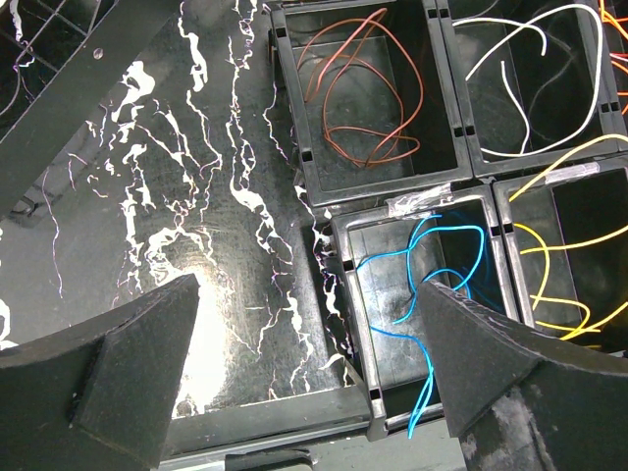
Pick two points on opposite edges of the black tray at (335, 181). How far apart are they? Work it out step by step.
Real size ≈ 11.7 cm
Edge pixels: (292, 110), (449, 77)
Size in pixels = √((449 − 292)² + (110 − 77)²) = 160 px
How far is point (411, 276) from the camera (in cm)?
34.1
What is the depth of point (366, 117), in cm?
34.2
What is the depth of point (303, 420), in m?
0.334
